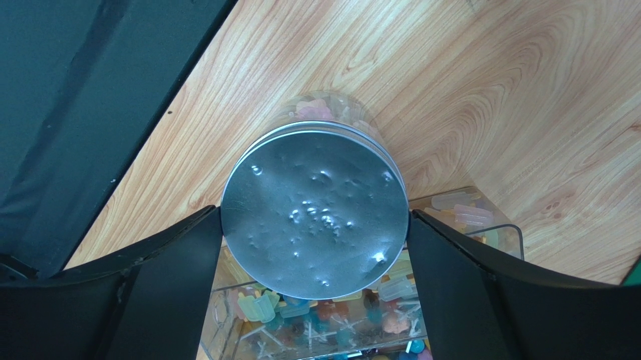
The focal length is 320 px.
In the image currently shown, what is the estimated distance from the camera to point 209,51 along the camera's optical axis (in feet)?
0.710

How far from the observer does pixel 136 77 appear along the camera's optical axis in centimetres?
22.4

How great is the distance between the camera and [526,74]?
0.697ft

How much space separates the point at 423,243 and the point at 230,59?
17.4 cm

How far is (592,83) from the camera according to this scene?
213 mm

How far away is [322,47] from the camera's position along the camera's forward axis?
0.696 ft

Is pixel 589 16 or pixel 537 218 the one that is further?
pixel 537 218

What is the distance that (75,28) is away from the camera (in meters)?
0.211

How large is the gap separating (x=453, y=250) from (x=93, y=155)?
0.873 ft

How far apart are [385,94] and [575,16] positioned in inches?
4.81

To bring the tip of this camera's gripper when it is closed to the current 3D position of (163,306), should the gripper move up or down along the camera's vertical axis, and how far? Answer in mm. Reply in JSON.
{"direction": "down", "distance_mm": 19}

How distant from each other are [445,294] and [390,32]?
0.551 ft

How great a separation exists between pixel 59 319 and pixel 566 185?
0.984ft

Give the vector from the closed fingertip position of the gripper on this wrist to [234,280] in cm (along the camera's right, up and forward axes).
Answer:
(-7.3, -7.4, 14.0)

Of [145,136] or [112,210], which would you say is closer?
[145,136]

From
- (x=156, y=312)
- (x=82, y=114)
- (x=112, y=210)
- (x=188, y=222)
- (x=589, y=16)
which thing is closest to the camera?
(x=156, y=312)

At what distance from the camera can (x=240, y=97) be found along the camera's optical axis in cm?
22.8

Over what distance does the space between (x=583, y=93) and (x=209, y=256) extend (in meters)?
0.255

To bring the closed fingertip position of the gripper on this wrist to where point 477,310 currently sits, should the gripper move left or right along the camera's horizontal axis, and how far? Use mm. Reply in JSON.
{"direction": "right", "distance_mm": 42}

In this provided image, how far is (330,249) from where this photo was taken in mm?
140

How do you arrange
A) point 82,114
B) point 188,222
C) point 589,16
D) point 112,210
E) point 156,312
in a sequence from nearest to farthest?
point 156,312, point 188,222, point 589,16, point 82,114, point 112,210

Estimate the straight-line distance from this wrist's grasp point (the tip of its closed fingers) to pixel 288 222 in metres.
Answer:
0.017

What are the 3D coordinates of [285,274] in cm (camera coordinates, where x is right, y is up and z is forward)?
(-1.4, -4.3, 14.5)

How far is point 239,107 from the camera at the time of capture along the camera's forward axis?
0.231 m

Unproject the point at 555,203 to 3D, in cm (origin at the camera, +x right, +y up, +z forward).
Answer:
(18.6, -1.9, 24.8)

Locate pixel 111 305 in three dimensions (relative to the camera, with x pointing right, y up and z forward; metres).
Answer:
(-0.044, -0.027, 0.068)

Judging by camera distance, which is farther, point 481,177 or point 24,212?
point 24,212
